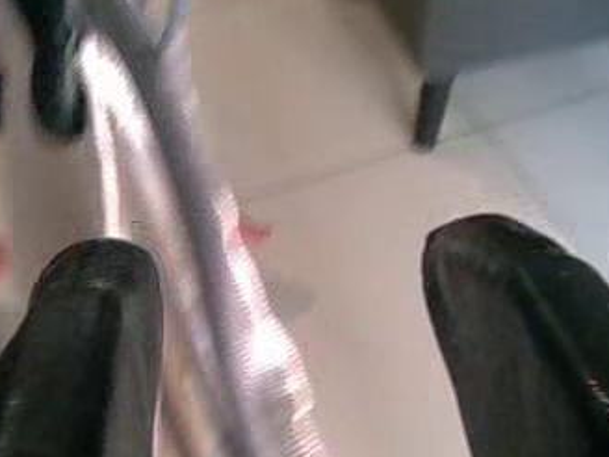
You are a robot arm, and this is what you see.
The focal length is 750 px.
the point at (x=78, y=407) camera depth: 2.6in
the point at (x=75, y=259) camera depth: 3.4in
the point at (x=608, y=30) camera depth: 39.6in
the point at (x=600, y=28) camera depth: 39.4in
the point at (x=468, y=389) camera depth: 3.5in
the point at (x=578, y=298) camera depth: 2.9in
